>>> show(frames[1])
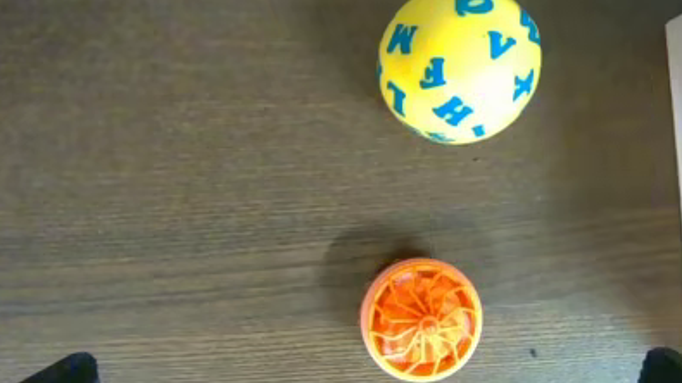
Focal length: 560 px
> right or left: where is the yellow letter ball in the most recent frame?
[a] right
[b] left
[a]
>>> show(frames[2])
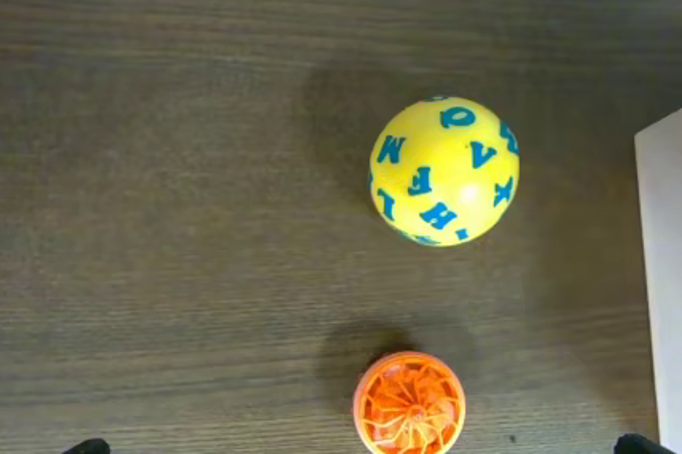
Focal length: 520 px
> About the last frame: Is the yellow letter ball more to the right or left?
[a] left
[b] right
[b]
